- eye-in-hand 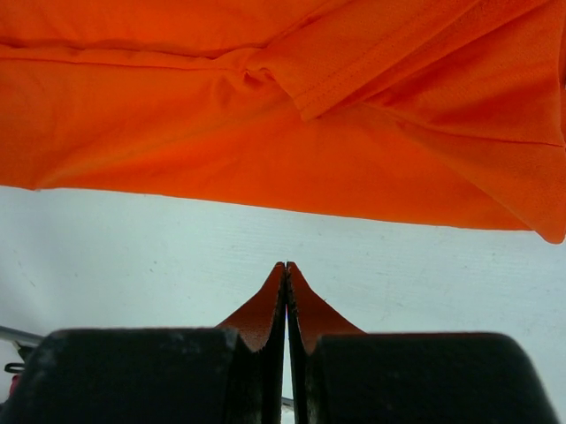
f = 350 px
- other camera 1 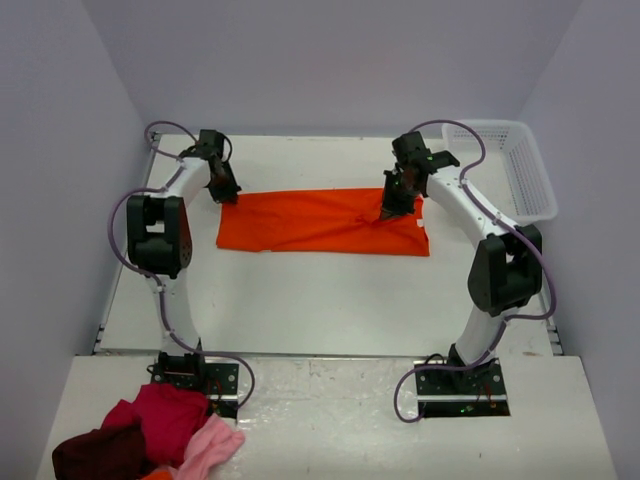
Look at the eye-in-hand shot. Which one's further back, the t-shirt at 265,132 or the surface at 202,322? the surface at 202,322
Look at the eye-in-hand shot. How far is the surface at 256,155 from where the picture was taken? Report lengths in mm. about 257 millimetres
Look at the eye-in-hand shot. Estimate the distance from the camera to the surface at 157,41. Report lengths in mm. about 232 millimetres
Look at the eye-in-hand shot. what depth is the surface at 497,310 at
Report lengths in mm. about 270 millimetres
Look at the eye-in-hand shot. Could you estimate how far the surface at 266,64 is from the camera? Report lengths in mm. about 196 millimetres
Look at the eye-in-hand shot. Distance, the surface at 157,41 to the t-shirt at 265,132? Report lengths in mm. about 94 millimetres
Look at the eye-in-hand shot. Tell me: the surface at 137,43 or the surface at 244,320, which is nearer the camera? the surface at 244,320
